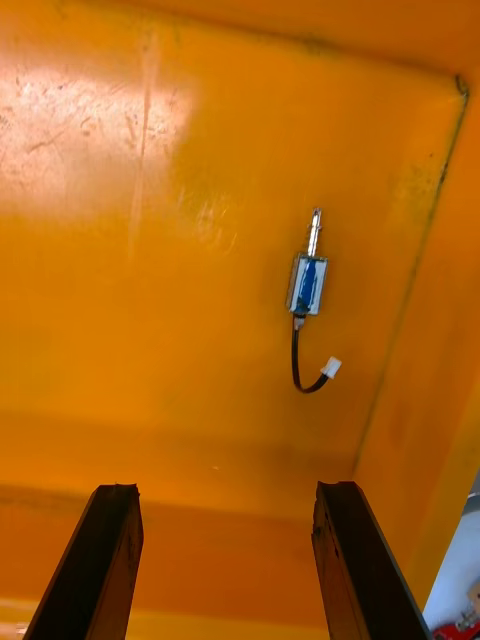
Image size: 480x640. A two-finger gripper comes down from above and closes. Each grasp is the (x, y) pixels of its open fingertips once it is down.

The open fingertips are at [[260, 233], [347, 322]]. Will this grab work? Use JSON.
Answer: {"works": true}

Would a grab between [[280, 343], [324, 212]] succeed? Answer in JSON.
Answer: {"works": true}

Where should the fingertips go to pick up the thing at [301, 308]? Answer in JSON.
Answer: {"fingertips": [[268, 276], [338, 286]]}

